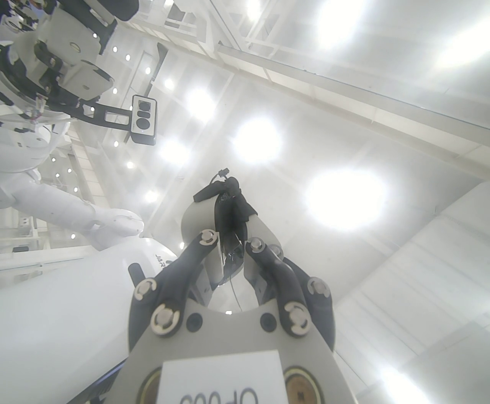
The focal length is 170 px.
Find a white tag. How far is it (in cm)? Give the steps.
Position in the image: (252, 378)
Edge pixels: (160, 377), (283, 377)
Size in the image = 283 - 160 = 123 px
True size ≈ 3.6 cm
Depth = focal length · true size / size in the image = 170 · 3.6 / 123 = 5.0 cm
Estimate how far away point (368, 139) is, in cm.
349.5
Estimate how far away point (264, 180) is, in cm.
437.1
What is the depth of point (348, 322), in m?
3.91
